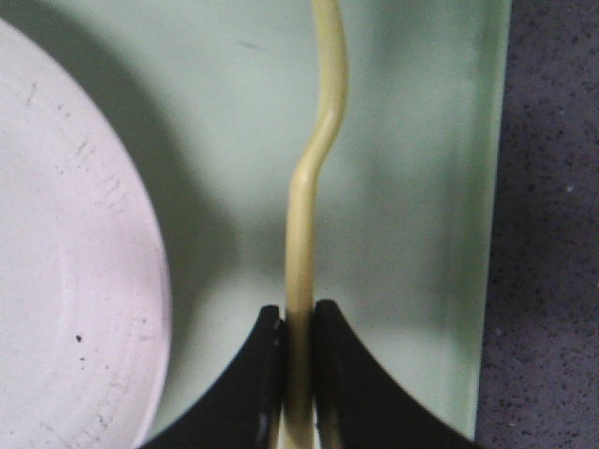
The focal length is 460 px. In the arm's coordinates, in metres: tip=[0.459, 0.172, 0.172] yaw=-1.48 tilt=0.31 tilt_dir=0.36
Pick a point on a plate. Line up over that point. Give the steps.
Plate: pixel (86, 303)
Going straight down, the gripper lands at: (308, 340)
Error right in the picture ≈ -0.082 m
Error up in the picture ≈ -0.002 m
Picture right, in the arm's axes = (cos(yaw), sin(yaw)) = (cos(-1.48), sin(-1.48)) = (0.091, -0.996)
Picture up, in the arm's axes = (-sin(yaw), cos(yaw)) = (0.996, 0.091)
Move = error right × picture right + error up × picture up = -0.082 × (0.091, -0.996) + (-0.002) × (0.996, 0.091) = (-0.009, 0.081) m
Target = tip + move = (0.459, 0.172) + (-0.009, 0.081) = (0.450, 0.253) m
Distance to move = √((-0.009)² + 0.081²) = 0.081 m
Already lined up (within 0.02 m)? 0.081 ≥ 0.02, so no
